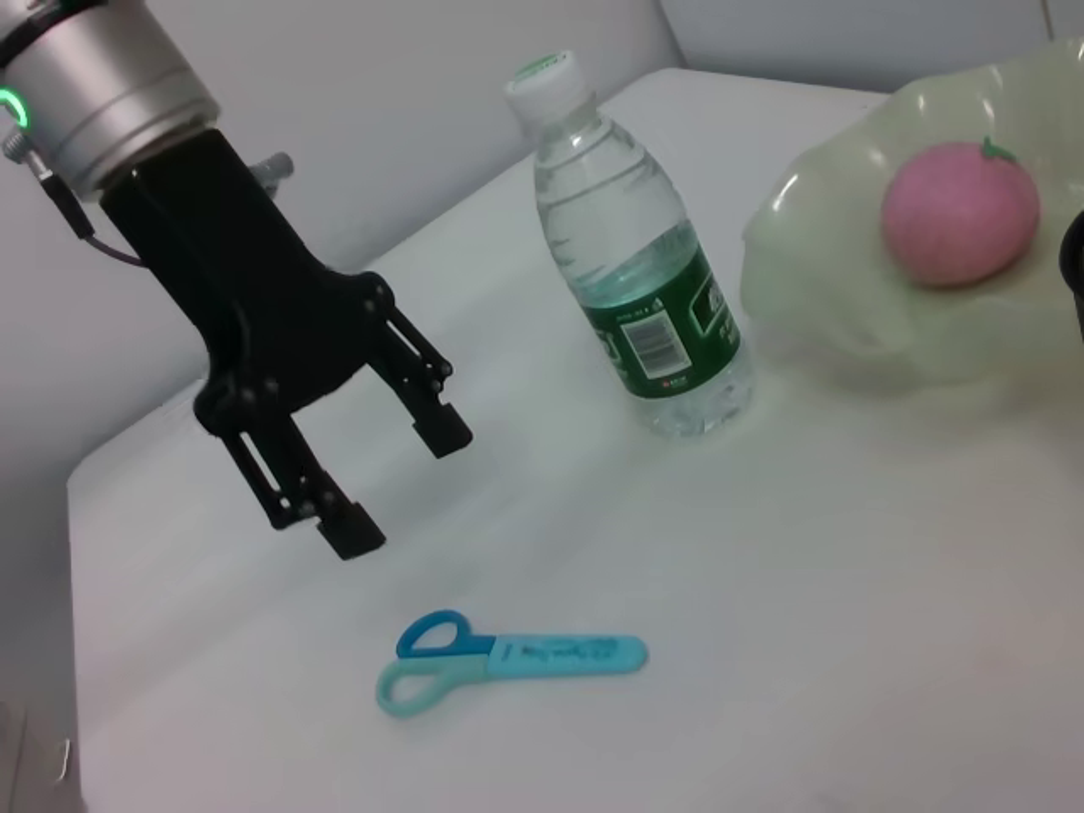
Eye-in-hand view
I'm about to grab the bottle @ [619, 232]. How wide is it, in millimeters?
57
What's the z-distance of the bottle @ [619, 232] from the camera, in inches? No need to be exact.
16
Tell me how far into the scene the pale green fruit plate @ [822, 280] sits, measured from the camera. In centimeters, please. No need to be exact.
49
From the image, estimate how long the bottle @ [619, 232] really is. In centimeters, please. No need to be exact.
18
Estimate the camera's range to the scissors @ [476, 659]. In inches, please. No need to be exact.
16
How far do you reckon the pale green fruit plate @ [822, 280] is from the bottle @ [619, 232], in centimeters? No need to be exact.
12
